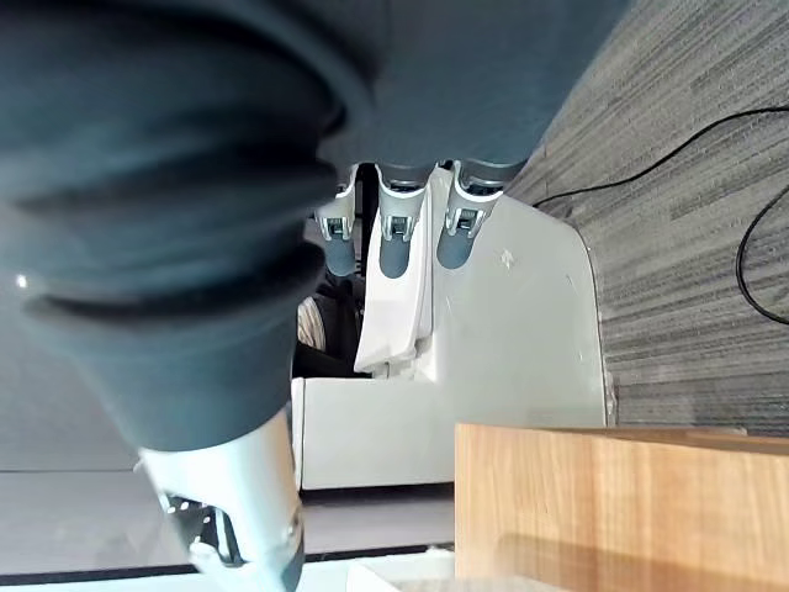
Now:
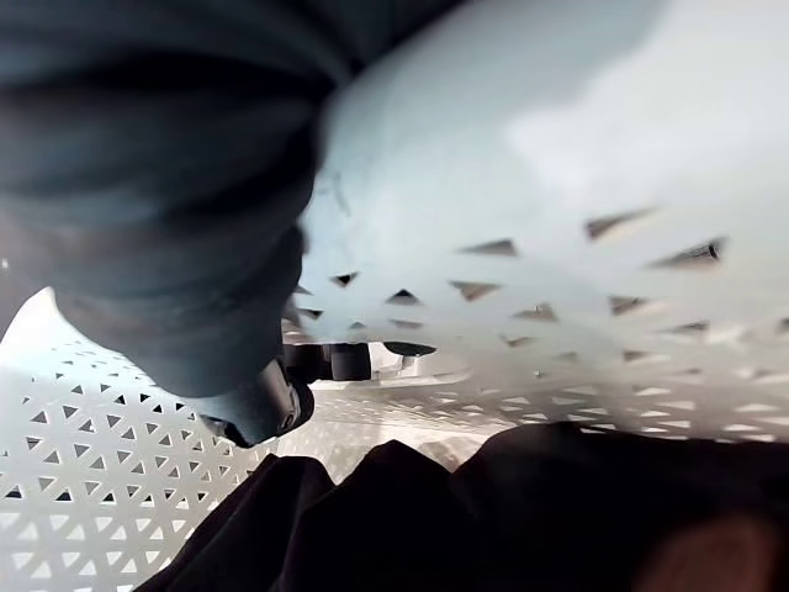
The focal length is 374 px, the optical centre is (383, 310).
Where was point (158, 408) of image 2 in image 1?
out of view
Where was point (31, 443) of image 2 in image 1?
out of view
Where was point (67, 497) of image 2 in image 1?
out of view
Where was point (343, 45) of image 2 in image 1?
moved
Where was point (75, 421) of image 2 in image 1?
out of view
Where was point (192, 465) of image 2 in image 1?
out of view
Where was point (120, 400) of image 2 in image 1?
out of view
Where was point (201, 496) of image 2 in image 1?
out of view
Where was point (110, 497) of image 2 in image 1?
out of view
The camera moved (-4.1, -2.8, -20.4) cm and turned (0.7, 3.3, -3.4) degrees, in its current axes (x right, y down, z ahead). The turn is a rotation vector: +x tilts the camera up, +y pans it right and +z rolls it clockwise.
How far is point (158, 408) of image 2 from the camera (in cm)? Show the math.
Same point in image 1: out of view, so can't triangulate
Depth ≈ 20.8 cm
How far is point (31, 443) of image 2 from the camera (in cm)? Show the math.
Same point in image 1: out of view, so can't triangulate
Depth ≈ 16.5 cm
